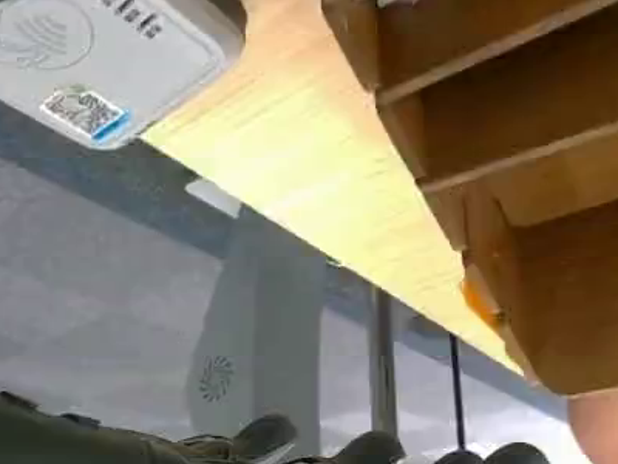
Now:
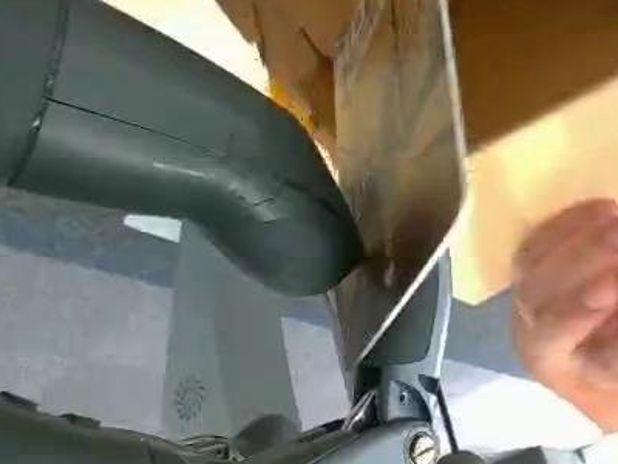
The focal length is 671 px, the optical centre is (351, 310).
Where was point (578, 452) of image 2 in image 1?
out of view
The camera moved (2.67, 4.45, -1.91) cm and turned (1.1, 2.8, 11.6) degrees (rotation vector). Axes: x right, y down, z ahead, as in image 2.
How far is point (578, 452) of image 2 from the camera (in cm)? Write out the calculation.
In image 1: out of view, so can't triangulate
Estimated depth: about 580.9 cm
